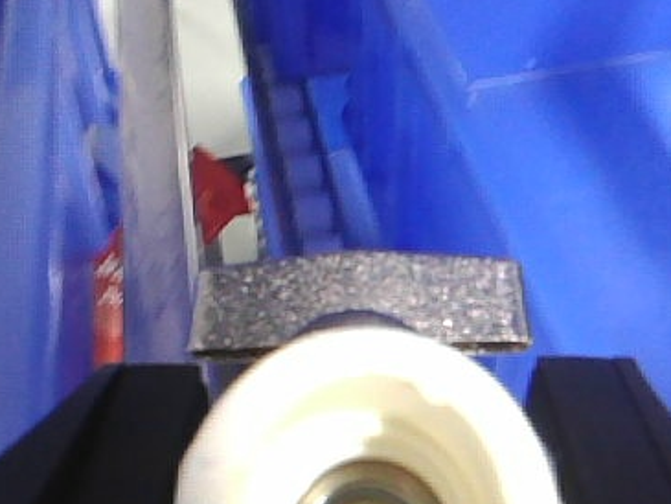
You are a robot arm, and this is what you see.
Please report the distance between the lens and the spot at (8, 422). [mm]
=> 213 millimetres
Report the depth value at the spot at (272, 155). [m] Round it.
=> 0.52 metres
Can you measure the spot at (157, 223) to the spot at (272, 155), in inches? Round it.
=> 5 inches
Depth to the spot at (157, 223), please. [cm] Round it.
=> 42 centimetres
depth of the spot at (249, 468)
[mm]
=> 94 millimetres
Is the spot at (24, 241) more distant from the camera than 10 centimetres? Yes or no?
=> yes
